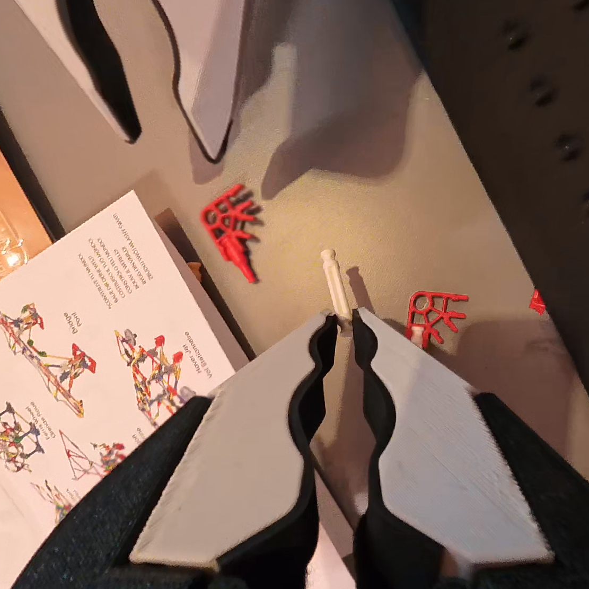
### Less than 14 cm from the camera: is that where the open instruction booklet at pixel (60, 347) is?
No.

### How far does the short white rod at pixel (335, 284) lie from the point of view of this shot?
15.2 cm.

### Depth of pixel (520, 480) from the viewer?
6.6 cm.

